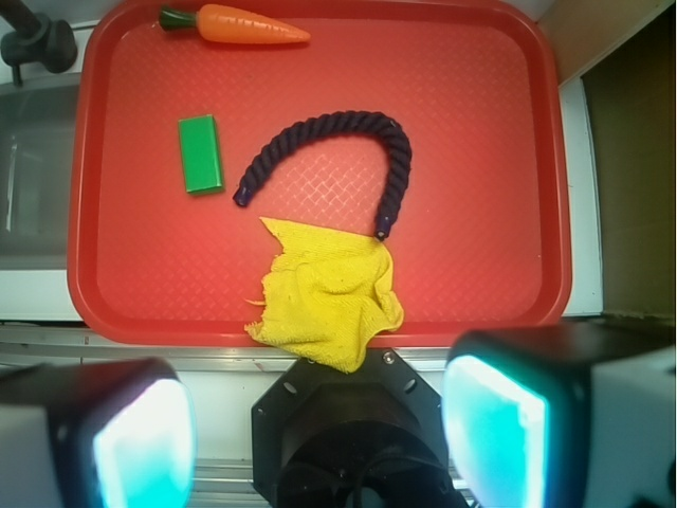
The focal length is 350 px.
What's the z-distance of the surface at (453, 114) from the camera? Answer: 294 mm.
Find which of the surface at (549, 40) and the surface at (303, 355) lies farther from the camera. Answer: The surface at (549, 40).
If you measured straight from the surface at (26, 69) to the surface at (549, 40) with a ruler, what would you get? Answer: 483 mm.
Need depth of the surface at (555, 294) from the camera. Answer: 279 mm.
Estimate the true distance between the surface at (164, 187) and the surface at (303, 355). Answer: 174 mm.
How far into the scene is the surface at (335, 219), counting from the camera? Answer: 284 mm.
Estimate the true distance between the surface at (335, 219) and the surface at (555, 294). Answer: 192 mm.
